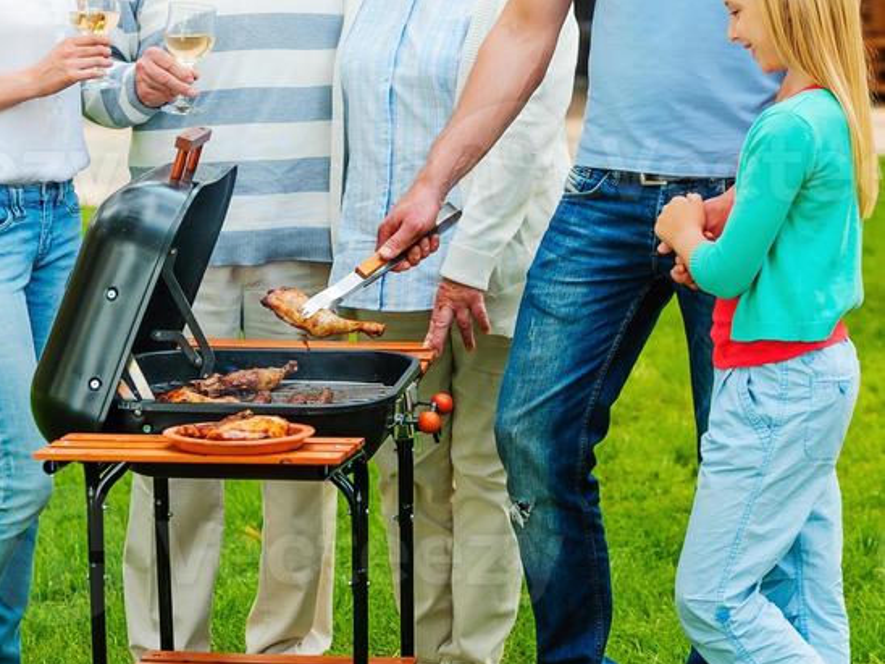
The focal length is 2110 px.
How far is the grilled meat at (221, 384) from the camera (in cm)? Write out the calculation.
Edges: (160, 395), (295, 372)
True size ≈ 23.0 cm
Size in pixels = √((295 − 160)² + (395 − 372)²) = 137 px
Distance = focal length × true size ÷ size in pixels = 2110 × 23.0 ÷ 137 = 354.2 cm
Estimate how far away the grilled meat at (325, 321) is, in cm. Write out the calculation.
Edges: (265, 293), (373, 339)
True size ≈ 20.5 cm
Size in pixels = √((373 − 265)² + (339 − 293)²) = 117 px
Distance = focal length × true size ÷ size in pixels = 2110 × 20.5 ÷ 117 = 369.7 cm
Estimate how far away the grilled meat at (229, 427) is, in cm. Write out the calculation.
Edges: (165, 433), (293, 427)
True size ≈ 19.6 cm
Size in pixels = √((293 − 165)² + (433 − 427)²) = 128 px
Distance = focal length × true size ÷ size in pixels = 2110 × 19.6 ÷ 128 = 323.1 cm
